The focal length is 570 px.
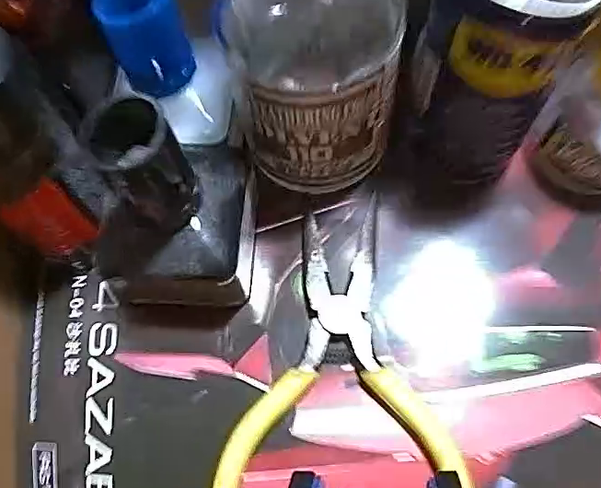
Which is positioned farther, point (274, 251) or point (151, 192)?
point (274, 251)

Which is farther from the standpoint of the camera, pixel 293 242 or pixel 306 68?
pixel 293 242

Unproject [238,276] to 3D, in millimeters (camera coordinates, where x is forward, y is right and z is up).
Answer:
(181, -20, -10)

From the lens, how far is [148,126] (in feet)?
0.508

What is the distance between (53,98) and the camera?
0.167 meters

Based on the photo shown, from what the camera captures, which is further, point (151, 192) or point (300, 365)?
point (300, 365)

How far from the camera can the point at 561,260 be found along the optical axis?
196 millimetres

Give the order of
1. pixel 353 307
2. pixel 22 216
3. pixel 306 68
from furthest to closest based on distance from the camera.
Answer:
1. pixel 353 307
2. pixel 22 216
3. pixel 306 68

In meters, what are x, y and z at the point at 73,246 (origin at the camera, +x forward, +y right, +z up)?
(0.195, -0.082, 0.002)

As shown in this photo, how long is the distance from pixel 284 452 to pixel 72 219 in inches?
4.23

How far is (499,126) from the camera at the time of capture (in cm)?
17.0

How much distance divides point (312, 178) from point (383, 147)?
3.2 centimetres

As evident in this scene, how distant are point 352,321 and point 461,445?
0.056 metres

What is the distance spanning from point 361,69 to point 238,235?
6.5cm

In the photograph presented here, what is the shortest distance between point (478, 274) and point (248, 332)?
8.4 cm

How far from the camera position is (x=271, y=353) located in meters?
0.193

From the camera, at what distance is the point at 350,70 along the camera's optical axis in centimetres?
14.7

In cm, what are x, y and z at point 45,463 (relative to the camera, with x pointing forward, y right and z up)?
(18.6, -9.8, -7.6)

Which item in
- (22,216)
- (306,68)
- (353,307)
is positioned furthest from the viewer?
(353,307)

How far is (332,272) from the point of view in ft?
0.657

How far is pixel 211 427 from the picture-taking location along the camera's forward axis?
0.186 metres

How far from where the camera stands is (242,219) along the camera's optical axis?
0.186 m

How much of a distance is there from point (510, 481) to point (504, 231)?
9.1 cm
